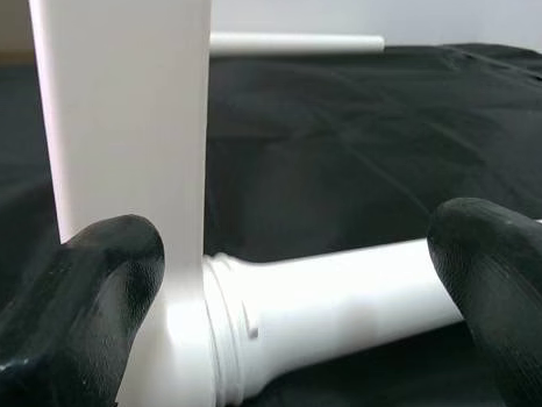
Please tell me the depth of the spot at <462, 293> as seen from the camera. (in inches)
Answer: 3.6
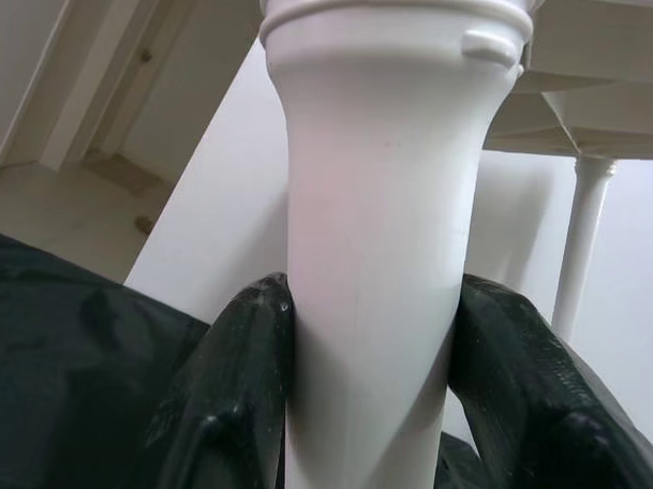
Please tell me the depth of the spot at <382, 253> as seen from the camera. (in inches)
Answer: 2.8
